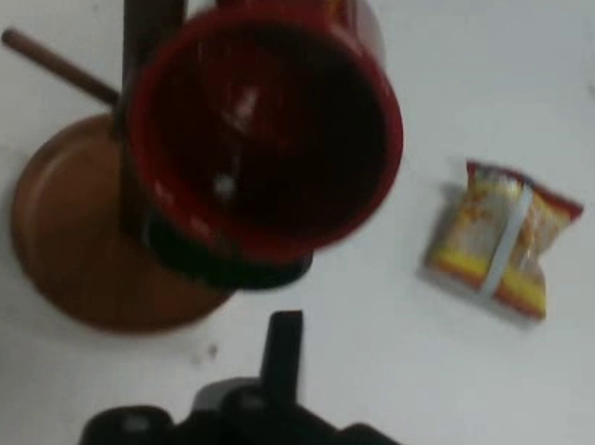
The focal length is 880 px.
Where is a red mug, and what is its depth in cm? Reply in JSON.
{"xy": [265, 121], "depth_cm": 37.1}
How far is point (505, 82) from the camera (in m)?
0.646
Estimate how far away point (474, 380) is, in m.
0.541
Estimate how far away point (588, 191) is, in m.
0.620
